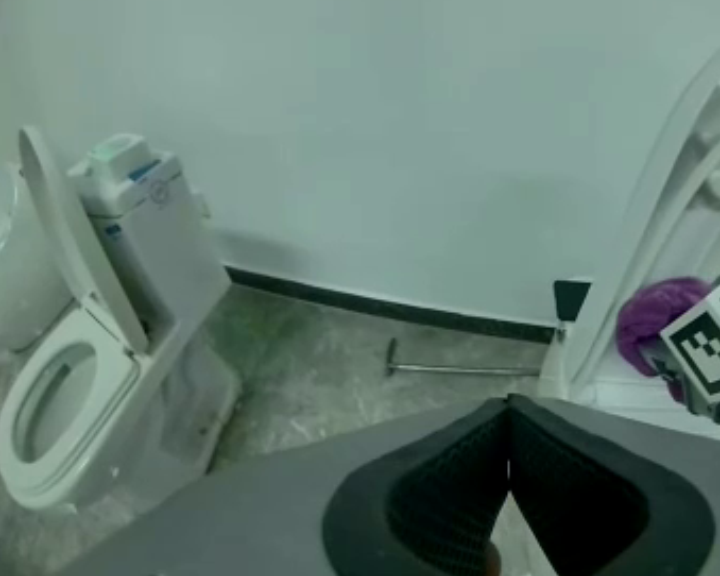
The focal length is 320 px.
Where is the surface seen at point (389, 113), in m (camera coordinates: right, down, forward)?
(0.042, -0.368, 0.640)

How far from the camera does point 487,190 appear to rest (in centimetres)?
66.2

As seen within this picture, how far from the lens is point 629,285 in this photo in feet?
0.90

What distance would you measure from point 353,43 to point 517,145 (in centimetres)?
40.1

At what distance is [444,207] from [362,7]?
47.2 cm

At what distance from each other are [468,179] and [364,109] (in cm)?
28.0

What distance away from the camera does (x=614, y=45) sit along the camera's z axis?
33.8 cm

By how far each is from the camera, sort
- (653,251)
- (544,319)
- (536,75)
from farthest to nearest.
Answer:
1. (544,319)
2. (536,75)
3. (653,251)

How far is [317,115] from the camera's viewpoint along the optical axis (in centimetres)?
71.8

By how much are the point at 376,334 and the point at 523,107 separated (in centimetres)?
83.3

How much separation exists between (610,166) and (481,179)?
291mm

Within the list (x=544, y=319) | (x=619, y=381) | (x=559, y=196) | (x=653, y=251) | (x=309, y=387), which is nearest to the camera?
(x=653, y=251)

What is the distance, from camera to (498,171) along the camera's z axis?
24.31 inches

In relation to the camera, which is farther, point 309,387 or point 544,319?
point 309,387

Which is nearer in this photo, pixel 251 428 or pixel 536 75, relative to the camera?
pixel 536 75

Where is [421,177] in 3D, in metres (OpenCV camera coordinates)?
(0.131, -0.254, 0.713)

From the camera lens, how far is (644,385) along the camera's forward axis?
360 mm

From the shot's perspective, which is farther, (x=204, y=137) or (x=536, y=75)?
(x=204, y=137)

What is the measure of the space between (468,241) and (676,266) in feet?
1.85

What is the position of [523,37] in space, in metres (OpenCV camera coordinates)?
(0.250, -0.447, 0.413)

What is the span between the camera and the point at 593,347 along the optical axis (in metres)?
0.35

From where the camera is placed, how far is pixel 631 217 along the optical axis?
0.26m

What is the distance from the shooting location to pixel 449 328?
42.00 inches
